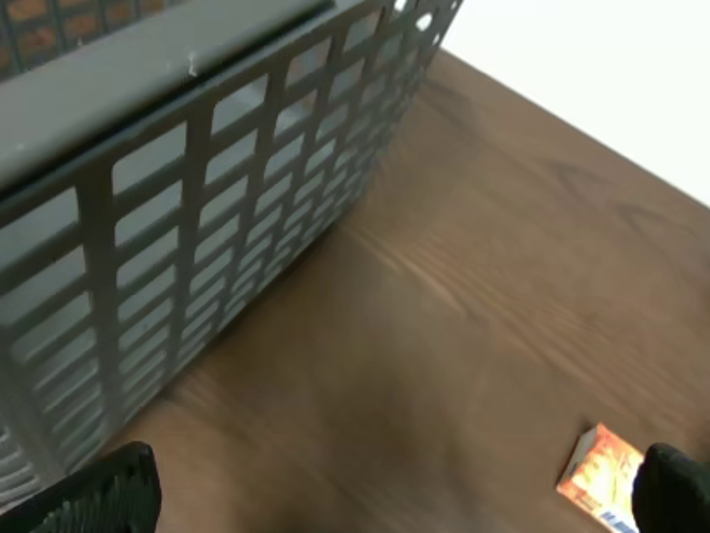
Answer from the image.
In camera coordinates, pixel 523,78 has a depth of 25.3 in.
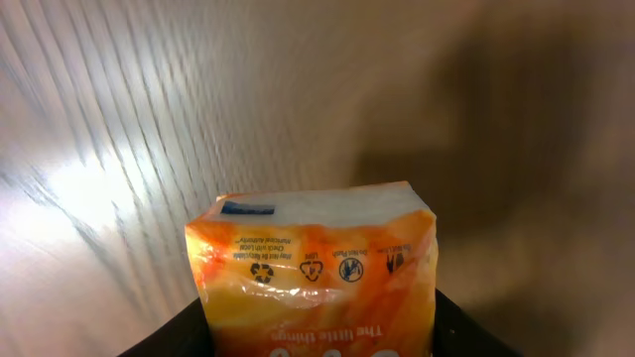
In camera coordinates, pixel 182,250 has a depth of 6.0 in.
